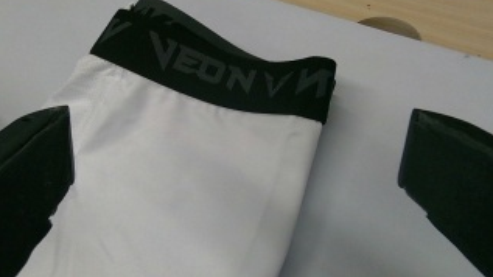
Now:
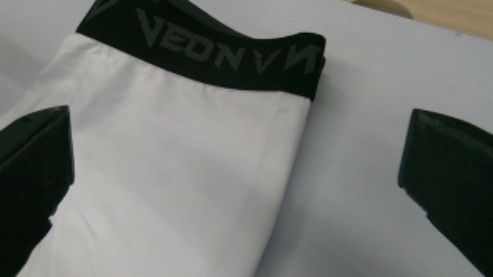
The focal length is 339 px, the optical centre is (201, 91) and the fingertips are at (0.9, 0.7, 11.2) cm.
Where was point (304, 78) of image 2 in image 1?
[315, 102]
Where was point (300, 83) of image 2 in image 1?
[312, 107]
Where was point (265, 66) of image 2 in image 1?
[276, 89]
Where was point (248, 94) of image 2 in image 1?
[260, 117]
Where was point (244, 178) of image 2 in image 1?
[259, 197]
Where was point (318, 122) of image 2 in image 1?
[329, 144]
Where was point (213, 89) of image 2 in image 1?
[225, 111]
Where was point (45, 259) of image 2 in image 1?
out of view
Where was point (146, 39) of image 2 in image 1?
[160, 62]
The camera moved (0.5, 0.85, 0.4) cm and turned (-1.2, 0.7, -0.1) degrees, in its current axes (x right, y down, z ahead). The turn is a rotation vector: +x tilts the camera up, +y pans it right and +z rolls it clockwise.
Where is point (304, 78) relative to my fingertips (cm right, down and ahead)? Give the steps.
Match in image 1: (315, 102)
Lens distortion: small
Without the rotation = (315, 102) rotated by (1.2, -0.7, 0.1) degrees = (310, 95)
Shift in y = 95 - 78 = 17 px
Pixels from centre = 95 - 91 = 4 px
Depth = (focal length * move down - pixels from centre * move ahead) / shift = (339 * 0.85 - 4 * 0.4) / 17 = (288.15 - 1.6) / 17 = 286.55 / 17 = 16.9 cm
Right of the camera = (x - centre x) * depth / focal length = (304 - 201) * 16.9 / 339 = 5.1 cm
Down from the camera = (y - centre y) * depth / focal length = (78 - 91) * 16.9 / 339 = -0.6 cm
Offset = (right, down, depth) - fingertips = (5.1, -0.6, 16.9) - (0.9, 0.7, 11.2) = (4.2, -1.3, 5.7) cm
Between the fingers? no
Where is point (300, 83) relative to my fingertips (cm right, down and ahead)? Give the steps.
Match in image 1: (312, 107)
Lens distortion: small
Without the rotation = (312, 107) rotated by (1.2, -0.7, 0.1) degrees = (307, 100)
Shift in y = 100 - 83 = 17 px
Pixels from centre = 100 - 91 = 9 px
Depth = (focal length * move down - pixels from centre * move ahead) / shift = (339 * 0.85 - 9 * 0.4) / 17 = (288.15 - 3.6) / 17 = 284.55 / 17 = 16.7 cm
Right of the camera = (x - centre x) * depth / focal length = (300 - 201) * 16.7 / 339 = 4.9 cm
Down from the camera = (y - centre y) * depth / focal length = (83 - 91) * 16.7 / 339 = -0.4 cm
Offset = (right, down, depth) - fingertips = (4.9, -0.4, 16.7) - (0.9, 0.7, 11.2) = (4.0, -1.1, 5.5) cm
Between the fingers? no
